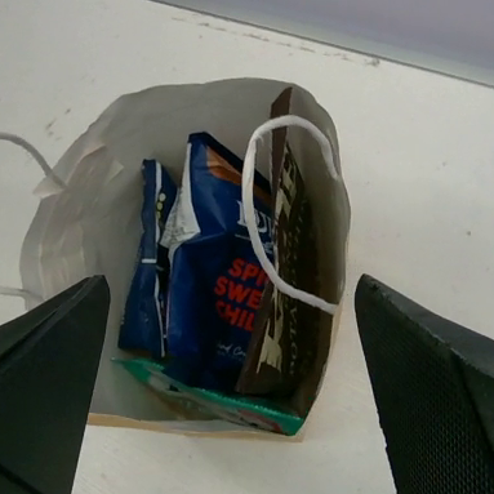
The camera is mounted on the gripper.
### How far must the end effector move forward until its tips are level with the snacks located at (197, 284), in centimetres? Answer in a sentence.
Counting only the direction the gripper points, the snacks located at (197, 284) is ahead of the jaw tips by 10.0cm.

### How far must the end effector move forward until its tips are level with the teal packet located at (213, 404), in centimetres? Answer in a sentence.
Counting only the direction the gripper points, the teal packet located at (213, 404) is ahead of the jaw tips by 1.5cm.

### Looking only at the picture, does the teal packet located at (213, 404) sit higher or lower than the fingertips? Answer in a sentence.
The teal packet located at (213, 404) is lower in the picture.

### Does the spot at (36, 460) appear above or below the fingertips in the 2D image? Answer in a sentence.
In the 2D image, the spot at (36, 460) is below the fingertips.

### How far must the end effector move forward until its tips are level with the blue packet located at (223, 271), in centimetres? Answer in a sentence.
Counting only the direction the gripper points, the blue packet located at (223, 271) is ahead of the jaw tips by 11.2cm.

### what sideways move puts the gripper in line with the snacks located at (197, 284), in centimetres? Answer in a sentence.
Laterally, the snacks located at (197, 284) lies away from the gripper tips by 2.3cm to the left.

